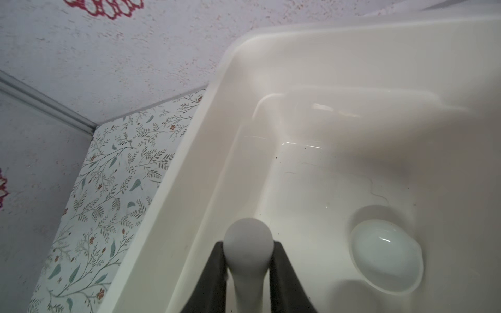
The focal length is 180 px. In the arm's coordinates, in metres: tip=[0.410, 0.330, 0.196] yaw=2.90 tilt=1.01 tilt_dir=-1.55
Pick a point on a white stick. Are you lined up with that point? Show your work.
White stick: at (248, 239)
Going straight down, the gripper lands at: (246, 252)
Offset right in the picture ≈ 0.008 m
Offset up in the picture ≈ 0.006 m
Picture right, in the arm's axes = (cos(yaw), sin(yaw)) = (cos(2.90), sin(2.90)) = (-0.971, 0.239)
Picture up, in the arm's axes = (-sin(yaw), cos(yaw)) = (-0.239, -0.971)
Move = offset right × picture right + offset up × picture up = 0.008 × (-0.971, 0.239) + 0.006 × (-0.239, -0.971) = (-0.009, -0.004) m
New position = tip + move = (0.410, 0.330) + (-0.009, -0.004) = (0.401, 0.326) m
Distance to move = √((-0.009)² + (-0.004)²) = 0.010 m
Lined up (within 0.02 m)? 0.010 < 0.02, so yes
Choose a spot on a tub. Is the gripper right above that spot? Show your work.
Tub: at (304, 146)
Going straight down, the gripper lands at: (246, 252)
Offset right in the picture ≈ 0.033 m
Offset up in the picture ≈ 0.144 m
Picture right, in the arm's axes = (cos(yaw), sin(yaw)) = (cos(2.90), sin(2.90)) = (-0.971, 0.239)
Picture up, in the arm's axes = (-sin(yaw), cos(yaw)) = (-0.239, -0.971)
Move = offset right × picture right + offset up × picture up = 0.033 × (-0.971, 0.239) + 0.144 × (-0.239, -0.971) = (-0.066, -0.132) m
New position = tip + move = (0.410, 0.330) + (-0.066, -0.132) = (0.344, 0.198) m
Distance to move = √((-0.066)² + (-0.132)²) = 0.148 m
Lined up (within 0.02 m)? 0.148 ≥ 0.02, so no
